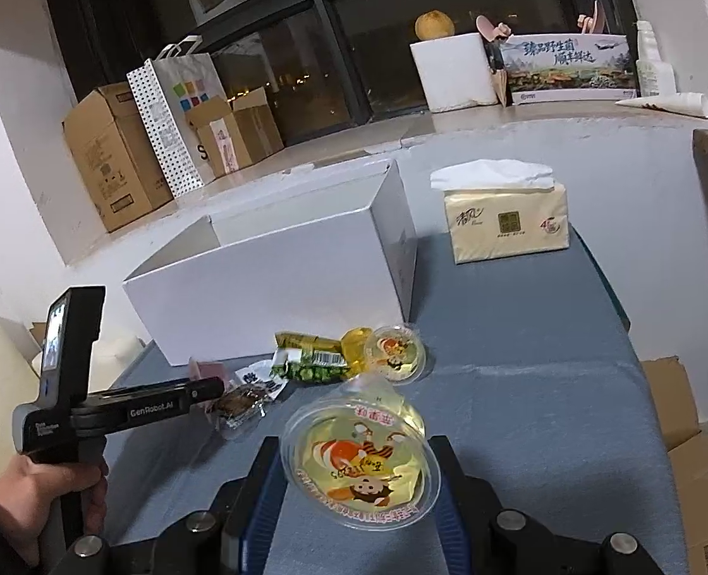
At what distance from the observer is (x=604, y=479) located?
0.164 m

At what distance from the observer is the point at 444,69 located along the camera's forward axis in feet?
2.540

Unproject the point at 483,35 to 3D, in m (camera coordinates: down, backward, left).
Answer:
(-0.637, -0.774, -0.312)

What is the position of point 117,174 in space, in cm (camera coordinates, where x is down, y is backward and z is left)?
(-33.2, -88.5, 63.1)

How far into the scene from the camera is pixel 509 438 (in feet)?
0.697

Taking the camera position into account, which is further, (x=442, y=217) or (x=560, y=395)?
(x=442, y=217)

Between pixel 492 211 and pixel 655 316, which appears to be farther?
pixel 655 316

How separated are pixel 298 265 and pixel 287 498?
182 millimetres

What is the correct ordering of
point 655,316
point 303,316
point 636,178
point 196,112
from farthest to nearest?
point 196,112 → point 655,316 → point 636,178 → point 303,316

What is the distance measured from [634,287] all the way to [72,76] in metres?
1.572

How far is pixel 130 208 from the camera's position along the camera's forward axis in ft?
3.075

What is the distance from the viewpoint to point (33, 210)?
0.774 meters

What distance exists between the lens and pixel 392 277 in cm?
31.5

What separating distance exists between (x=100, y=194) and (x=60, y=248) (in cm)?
19.3

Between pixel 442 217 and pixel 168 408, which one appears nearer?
pixel 168 408

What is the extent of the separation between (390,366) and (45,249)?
1067 mm

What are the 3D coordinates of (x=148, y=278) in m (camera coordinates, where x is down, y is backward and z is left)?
(-0.015, -0.356, 0.207)

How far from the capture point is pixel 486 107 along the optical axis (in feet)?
2.557

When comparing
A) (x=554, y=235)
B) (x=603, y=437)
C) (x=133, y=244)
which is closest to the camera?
(x=603, y=437)

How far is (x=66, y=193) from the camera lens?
863 mm

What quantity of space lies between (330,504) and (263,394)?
21.8cm

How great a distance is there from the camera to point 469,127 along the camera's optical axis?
520 mm

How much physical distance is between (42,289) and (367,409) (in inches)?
50.83
